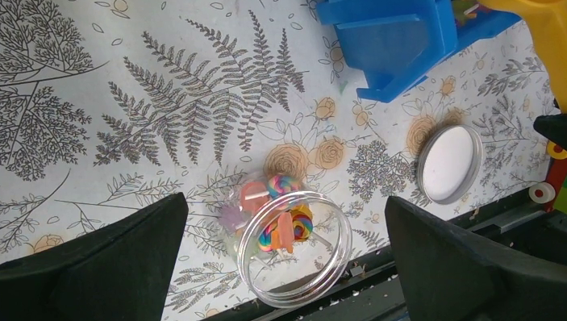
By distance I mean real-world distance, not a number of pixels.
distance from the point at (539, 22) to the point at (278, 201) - 19.8 cm
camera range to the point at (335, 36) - 27.1 cm
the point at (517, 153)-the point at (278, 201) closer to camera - the point at (278, 201)
